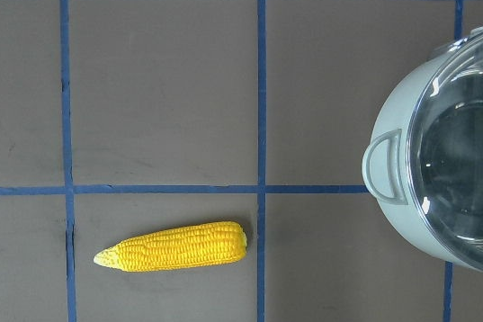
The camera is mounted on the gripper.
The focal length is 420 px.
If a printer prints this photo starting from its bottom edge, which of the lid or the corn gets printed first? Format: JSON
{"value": "the corn"}

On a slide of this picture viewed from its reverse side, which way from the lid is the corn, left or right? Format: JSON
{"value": "right"}

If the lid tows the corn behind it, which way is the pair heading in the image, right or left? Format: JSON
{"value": "right"}

